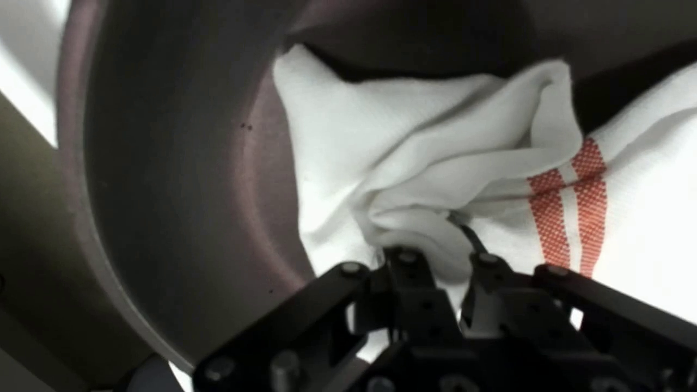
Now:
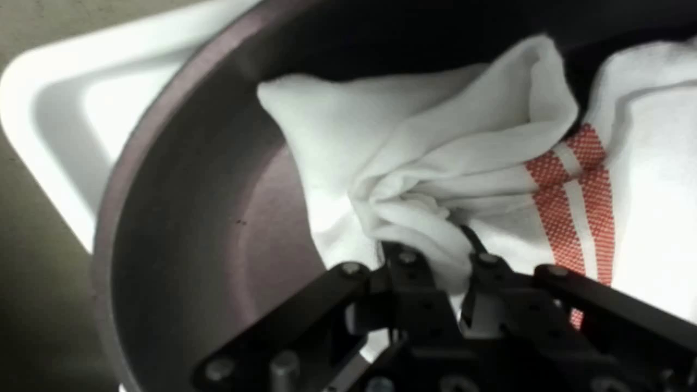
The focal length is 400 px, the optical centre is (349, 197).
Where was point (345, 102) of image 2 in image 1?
moved
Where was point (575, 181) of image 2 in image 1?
moved
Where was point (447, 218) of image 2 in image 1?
moved
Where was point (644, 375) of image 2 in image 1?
on the gripper
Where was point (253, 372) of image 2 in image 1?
on the gripper
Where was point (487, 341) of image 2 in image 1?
on the gripper
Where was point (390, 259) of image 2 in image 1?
on the gripper
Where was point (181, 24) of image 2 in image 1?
out of view
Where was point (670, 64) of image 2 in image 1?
out of view
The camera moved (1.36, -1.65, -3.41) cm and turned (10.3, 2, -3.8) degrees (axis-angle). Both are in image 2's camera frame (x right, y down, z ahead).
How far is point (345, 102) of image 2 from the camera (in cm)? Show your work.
Same point in image 1: it moved, so can't triangulate
Depth ≈ 14.8 cm
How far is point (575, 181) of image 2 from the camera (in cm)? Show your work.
Same point in image 1: it moved, so can't triangulate
Depth ≈ 15.1 cm
